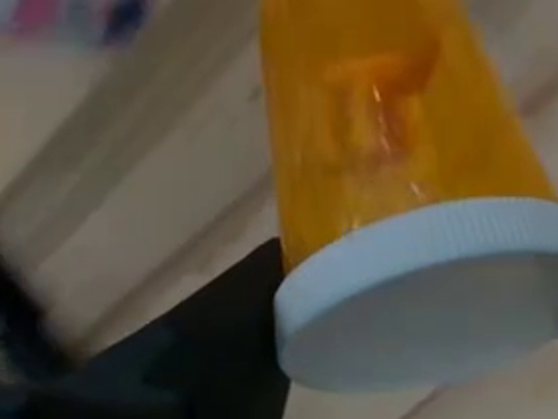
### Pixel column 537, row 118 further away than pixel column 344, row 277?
yep

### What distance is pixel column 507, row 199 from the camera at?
74 mm

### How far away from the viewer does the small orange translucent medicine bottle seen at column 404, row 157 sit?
81 mm

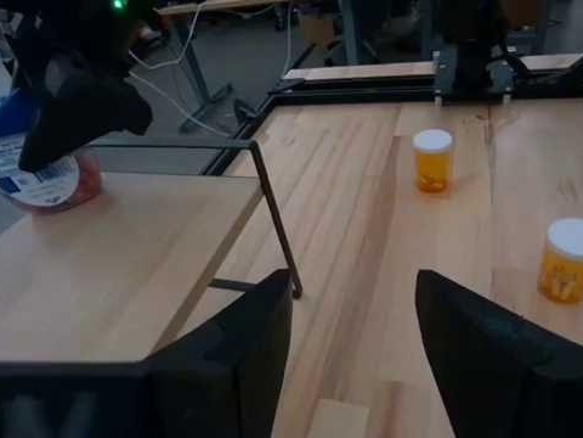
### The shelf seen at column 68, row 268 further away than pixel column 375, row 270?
nope

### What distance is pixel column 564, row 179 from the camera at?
450 mm

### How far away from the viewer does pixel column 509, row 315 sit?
74 mm

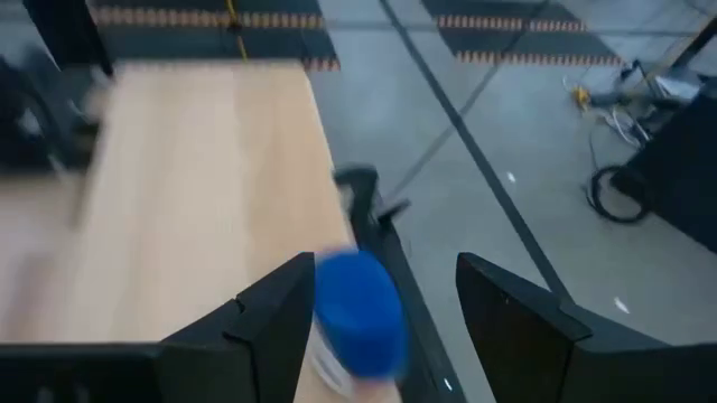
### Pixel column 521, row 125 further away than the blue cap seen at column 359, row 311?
yep

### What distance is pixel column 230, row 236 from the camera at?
282 mm

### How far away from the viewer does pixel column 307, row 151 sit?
351 mm

